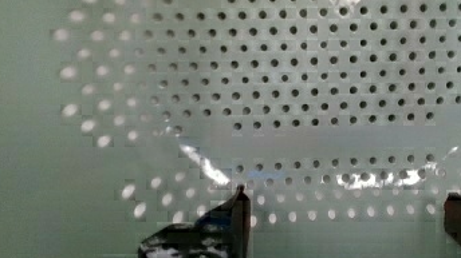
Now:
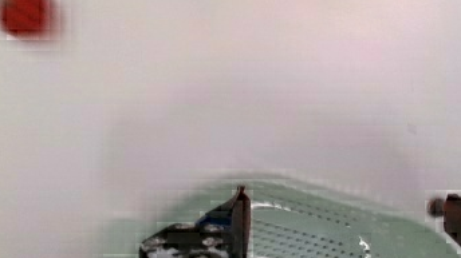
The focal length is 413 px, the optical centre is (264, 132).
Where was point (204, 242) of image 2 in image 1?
on the gripper
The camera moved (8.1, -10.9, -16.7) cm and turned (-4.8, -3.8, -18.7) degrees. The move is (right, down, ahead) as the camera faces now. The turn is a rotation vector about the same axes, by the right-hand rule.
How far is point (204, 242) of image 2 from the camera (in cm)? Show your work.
Match in image 1: it moves with the camera, so can't triangulate
Depth ≈ 11.3 cm
